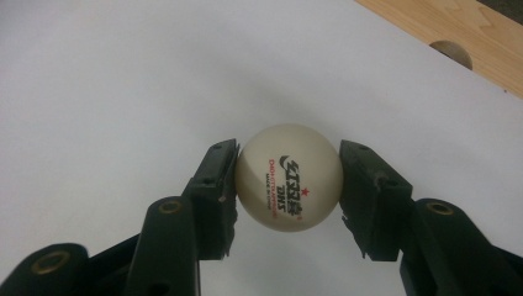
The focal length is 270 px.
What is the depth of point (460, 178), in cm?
22.1
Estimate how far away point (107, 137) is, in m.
0.22
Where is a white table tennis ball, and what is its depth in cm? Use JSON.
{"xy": [296, 157], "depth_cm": 7.7}
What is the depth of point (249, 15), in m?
0.25
